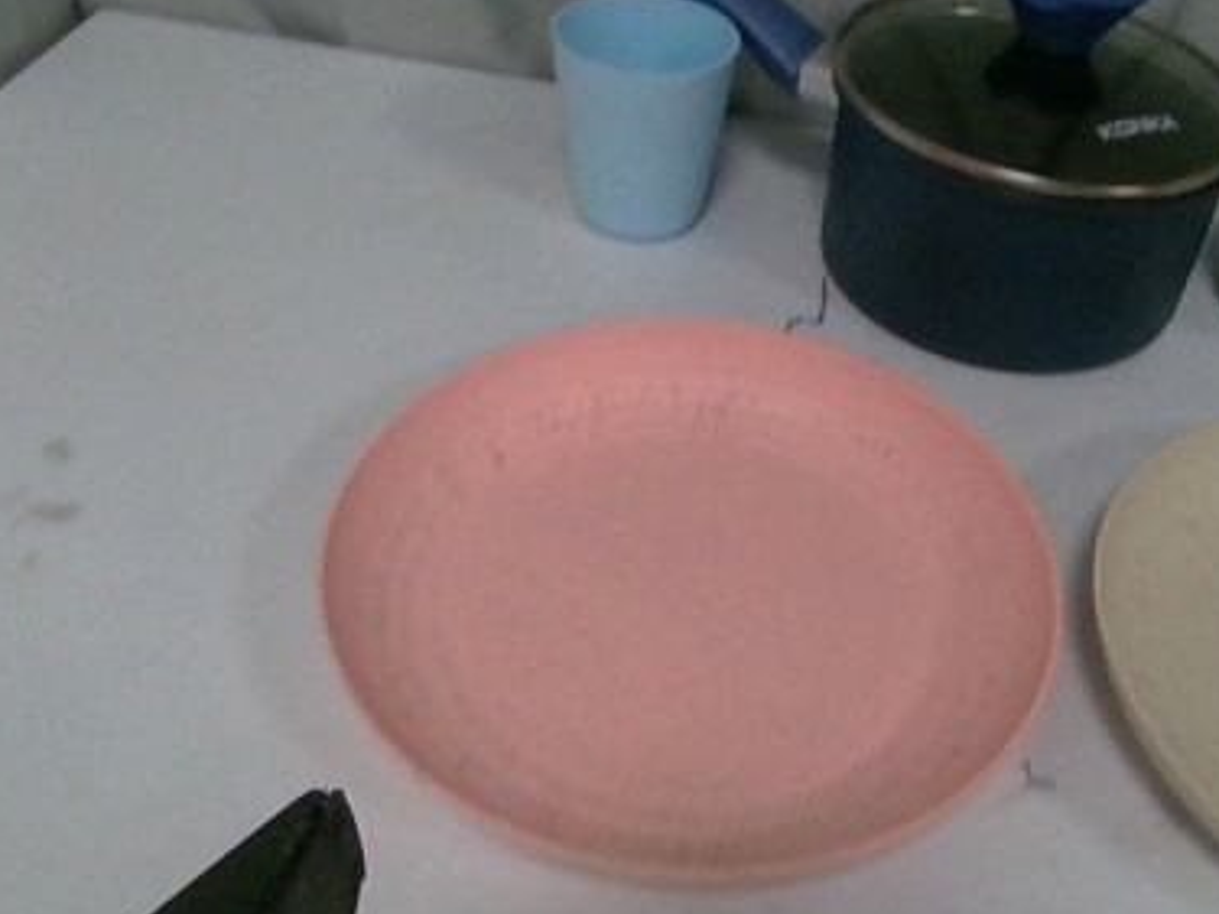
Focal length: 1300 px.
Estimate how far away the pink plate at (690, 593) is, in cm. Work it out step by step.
Real size ≈ 21.9 cm
Opposite edges: (326, 601), (1058, 601)
Size in pixels = 1058 − 326 = 732 px
Distance from the camera = focal length × real size / size in pixels = 1300 × 21.9 / 732 = 38.9 cm
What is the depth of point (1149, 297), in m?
0.515
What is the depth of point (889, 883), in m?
0.358
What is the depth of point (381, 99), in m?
0.630
